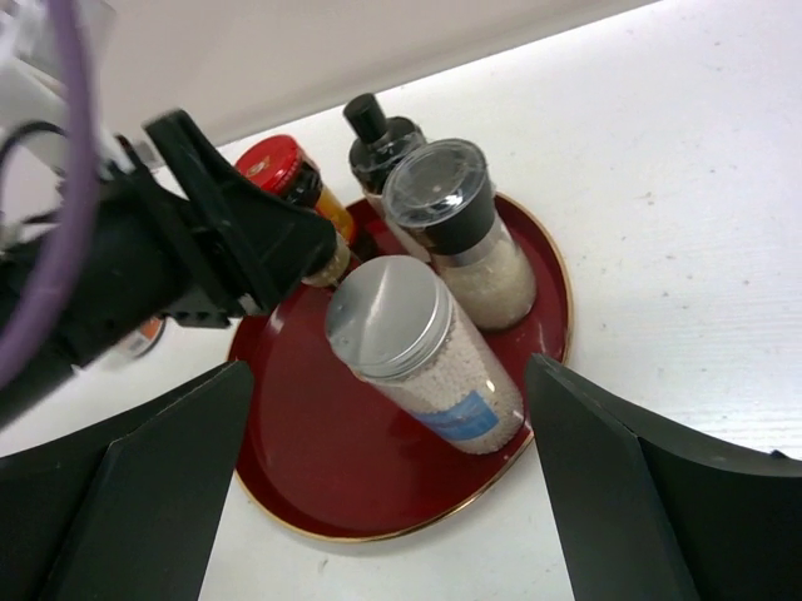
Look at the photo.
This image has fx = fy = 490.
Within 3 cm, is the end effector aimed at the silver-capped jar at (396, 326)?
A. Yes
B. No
B
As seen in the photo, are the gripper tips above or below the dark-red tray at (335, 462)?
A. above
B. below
A
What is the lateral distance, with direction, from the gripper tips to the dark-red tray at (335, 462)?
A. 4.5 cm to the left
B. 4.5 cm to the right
A
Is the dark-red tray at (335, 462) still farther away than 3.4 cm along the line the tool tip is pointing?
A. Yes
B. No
A
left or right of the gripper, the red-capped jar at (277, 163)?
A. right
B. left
B
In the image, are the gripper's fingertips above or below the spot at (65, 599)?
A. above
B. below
A
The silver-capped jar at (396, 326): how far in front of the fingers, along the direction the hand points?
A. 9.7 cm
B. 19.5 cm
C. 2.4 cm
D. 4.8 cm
D
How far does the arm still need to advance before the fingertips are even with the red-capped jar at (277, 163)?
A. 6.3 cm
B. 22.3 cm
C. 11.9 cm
B
